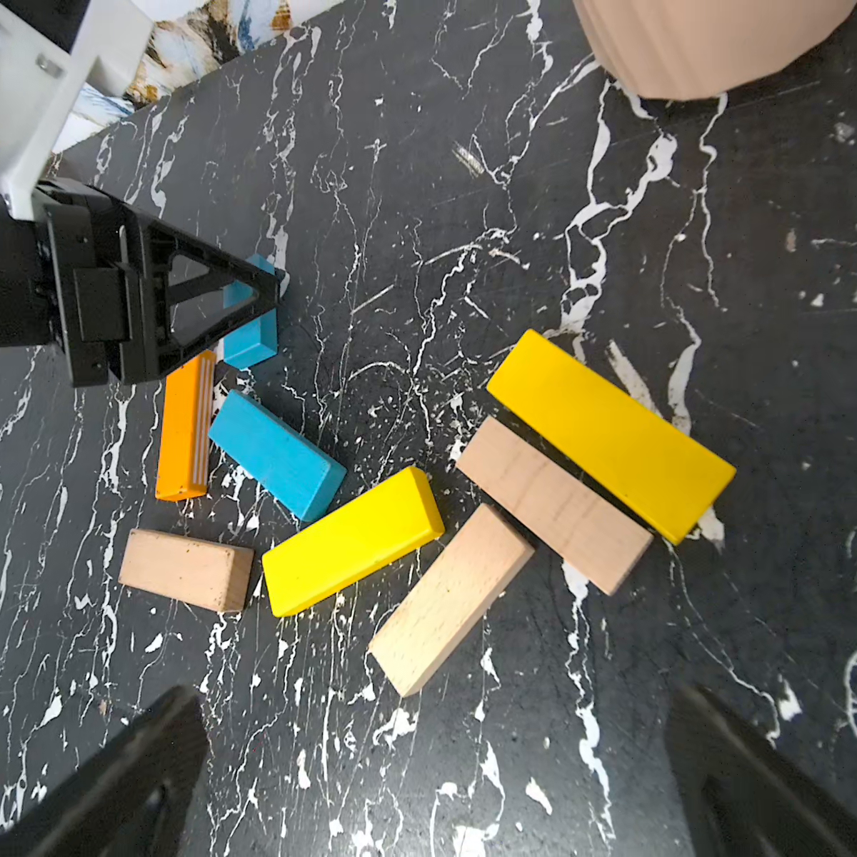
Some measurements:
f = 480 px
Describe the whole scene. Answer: Several coloured and plain wooden blocks lie scattered on a dark surface with white, marble-like veins. A black and white gripper reaches in from the left, near a blue block. A pale, pinkish-beige object is partly visible at the top right.
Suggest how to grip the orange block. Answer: Pinch it across its narrow sides.
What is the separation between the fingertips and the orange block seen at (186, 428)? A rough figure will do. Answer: 25 centimeters.
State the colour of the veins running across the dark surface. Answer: The veins are white.
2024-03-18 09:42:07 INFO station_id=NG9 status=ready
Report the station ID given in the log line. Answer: NG9
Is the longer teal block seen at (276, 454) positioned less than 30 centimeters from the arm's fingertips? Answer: Yep.
